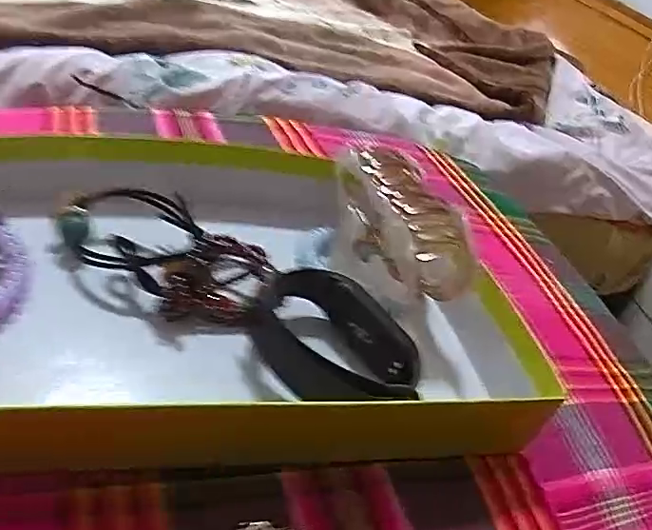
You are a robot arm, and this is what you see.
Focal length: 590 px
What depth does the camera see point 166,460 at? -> In camera coordinates, point 166,460 has a depth of 6.0 inches.
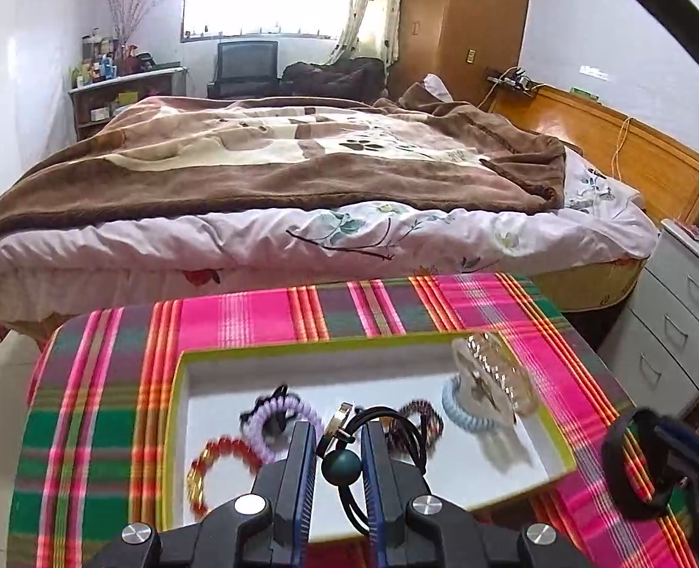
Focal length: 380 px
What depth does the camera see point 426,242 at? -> In camera coordinates, point 426,242 has a depth of 27.3 inches.
